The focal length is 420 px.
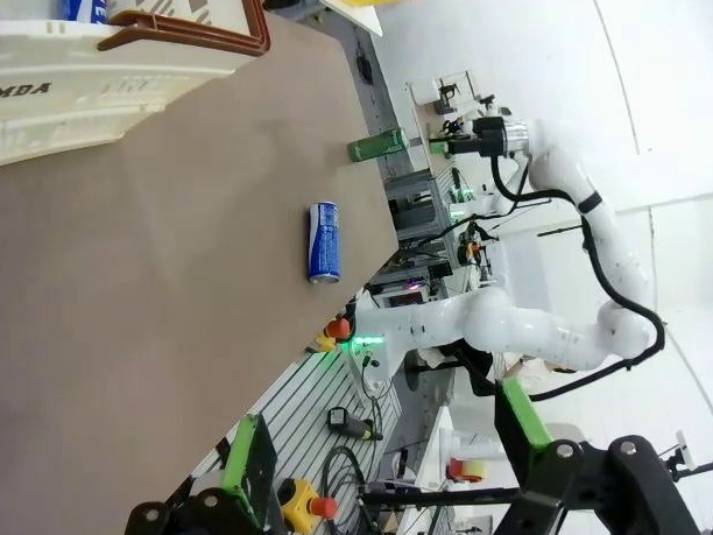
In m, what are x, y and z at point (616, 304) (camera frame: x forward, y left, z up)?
(0.812, -0.576, -0.081)

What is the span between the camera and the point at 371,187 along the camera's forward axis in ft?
3.409

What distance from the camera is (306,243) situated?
27.97 inches

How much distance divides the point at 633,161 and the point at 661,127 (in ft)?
1.533

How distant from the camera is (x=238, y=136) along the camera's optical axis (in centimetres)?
58.1

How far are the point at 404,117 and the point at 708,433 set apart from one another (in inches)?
164.00

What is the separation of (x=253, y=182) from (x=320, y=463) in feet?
1.951

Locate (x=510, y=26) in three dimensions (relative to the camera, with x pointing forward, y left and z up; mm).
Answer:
(3487, -1501, 2371)

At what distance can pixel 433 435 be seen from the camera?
48.79 inches

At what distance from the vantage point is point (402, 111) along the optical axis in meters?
4.404

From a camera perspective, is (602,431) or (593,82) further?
(593,82)

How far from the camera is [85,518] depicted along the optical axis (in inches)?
10.49

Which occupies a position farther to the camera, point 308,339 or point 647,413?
point 647,413

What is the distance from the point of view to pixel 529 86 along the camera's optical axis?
3.674 m

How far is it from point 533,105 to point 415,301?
7.795 feet

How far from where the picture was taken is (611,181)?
3621 mm

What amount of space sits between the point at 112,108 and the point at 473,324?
0.821 metres

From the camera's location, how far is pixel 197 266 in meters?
0.472

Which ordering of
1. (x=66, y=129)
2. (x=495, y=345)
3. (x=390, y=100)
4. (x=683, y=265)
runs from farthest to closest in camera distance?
(x=390, y=100) > (x=683, y=265) > (x=495, y=345) > (x=66, y=129)

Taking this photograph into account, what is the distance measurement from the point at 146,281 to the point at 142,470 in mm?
191

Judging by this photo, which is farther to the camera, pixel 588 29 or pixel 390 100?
pixel 390 100

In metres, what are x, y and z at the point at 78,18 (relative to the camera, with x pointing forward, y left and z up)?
(0.283, 0.259, 0.233)

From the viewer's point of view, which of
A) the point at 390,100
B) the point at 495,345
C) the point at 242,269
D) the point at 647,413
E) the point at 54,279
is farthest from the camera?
the point at 390,100
